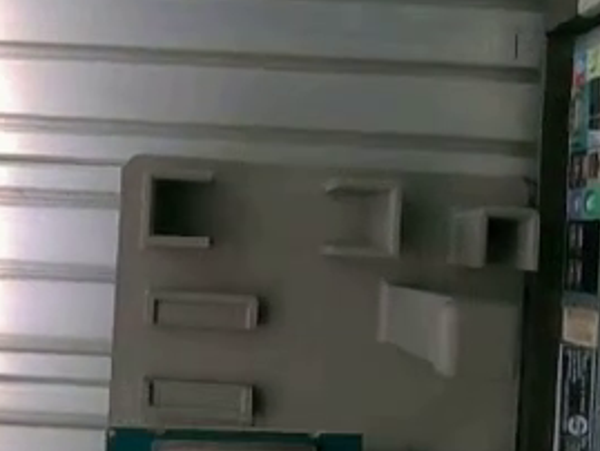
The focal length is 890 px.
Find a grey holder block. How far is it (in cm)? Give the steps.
Position in the image: (487, 235)
Endpoints: (451, 240), (538, 240)
Apparent span = 538 − 451 = 87 px
True span ≈ 4.3 cm
Distance = focal length × true span ÷ apparent span = 890 × 4.3 ÷ 87 = 44.0 cm
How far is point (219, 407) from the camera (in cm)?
45.7
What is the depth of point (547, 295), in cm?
46.1
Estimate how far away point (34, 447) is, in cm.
47.6
